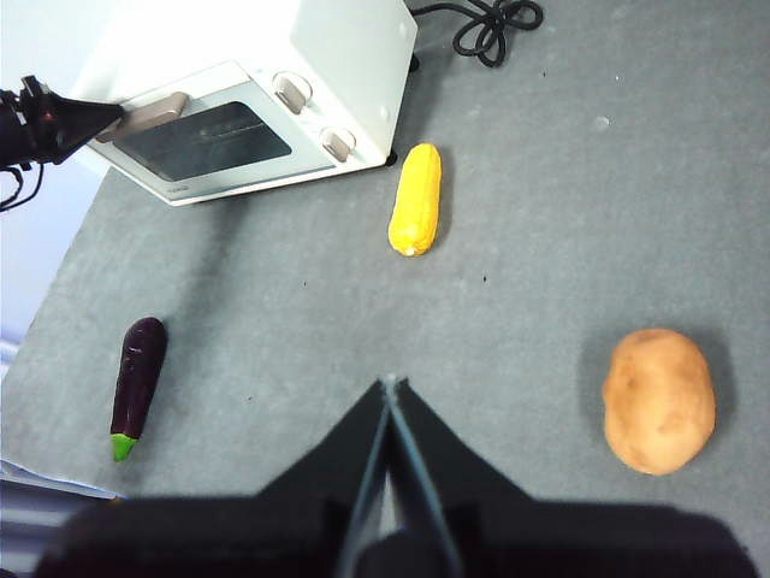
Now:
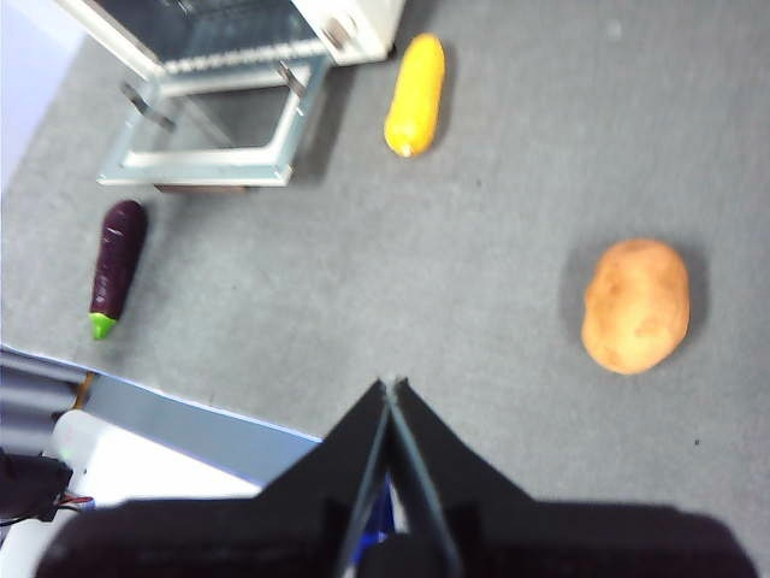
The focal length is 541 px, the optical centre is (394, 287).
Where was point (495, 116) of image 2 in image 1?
[494, 212]
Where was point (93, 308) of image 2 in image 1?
[113, 428]
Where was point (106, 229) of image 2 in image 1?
[127, 347]
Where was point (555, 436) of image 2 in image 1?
hidden
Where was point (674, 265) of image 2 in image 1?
[690, 355]
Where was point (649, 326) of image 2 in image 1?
[672, 422]
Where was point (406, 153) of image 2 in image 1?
[410, 253]
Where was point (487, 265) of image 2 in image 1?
[500, 361]
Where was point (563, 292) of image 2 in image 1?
[581, 386]
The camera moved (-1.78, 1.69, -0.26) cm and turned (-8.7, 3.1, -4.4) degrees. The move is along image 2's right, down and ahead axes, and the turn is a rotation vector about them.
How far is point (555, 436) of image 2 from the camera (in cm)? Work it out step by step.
In image 1: hidden, so can't triangulate
Estimated depth ≈ 39.4 cm
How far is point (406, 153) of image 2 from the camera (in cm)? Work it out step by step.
In image 1: (410, 253)
Lens distortion: small
Without the rotation = (410, 253) rotated by (8.7, -3.1, 4.4) degrees = (387, 169)
Parallax in x = 387 - 406 = -19 px
Pixels from centre = 387 - 394 = -7 px
Depth = (focal length * move right - pixels from centre * move ahead) / parallax = (541 * (-1.78) - (-7) * (-0.26)) / (-19) = (-962.98 - 1.82) / (-19) = -964.8 / (-19) = 50.8 cm
